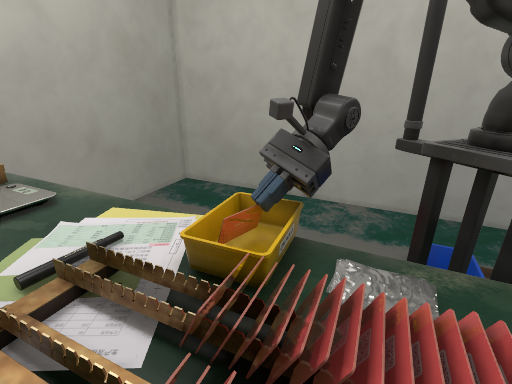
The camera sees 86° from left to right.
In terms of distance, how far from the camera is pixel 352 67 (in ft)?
7.174

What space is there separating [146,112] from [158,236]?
2.445 meters

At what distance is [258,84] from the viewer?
8.360ft

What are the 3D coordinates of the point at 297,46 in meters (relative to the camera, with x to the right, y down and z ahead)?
(0.350, -1.226, 2.306)

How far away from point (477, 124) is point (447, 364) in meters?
2.401

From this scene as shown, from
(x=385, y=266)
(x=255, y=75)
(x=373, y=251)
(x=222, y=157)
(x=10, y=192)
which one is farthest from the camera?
(x=222, y=157)

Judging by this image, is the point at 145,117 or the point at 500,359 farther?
the point at 145,117

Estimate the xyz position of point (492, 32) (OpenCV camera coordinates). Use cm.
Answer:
(154.7, -104.4, 179.1)

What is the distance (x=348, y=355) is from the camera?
0.173m

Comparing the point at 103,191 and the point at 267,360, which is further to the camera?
the point at 103,191

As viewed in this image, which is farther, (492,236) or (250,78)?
(250,78)

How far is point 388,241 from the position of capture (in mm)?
1922

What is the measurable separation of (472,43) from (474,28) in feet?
0.294

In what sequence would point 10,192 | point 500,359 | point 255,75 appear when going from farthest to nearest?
point 255,75, point 10,192, point 500,359

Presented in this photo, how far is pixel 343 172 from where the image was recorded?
2.478m

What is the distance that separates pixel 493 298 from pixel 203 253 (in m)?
0.354

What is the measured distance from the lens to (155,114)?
2.689 metres

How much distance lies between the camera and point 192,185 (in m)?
3.011

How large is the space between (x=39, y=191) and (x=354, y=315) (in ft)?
2.246

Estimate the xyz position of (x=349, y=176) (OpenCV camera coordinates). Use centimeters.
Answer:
(84.3, -14.0, 246.7)

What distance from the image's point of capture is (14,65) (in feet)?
5.349

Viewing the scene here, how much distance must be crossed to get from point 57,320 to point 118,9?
2616 millimetres

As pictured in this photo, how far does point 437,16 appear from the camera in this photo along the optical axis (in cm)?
53.4
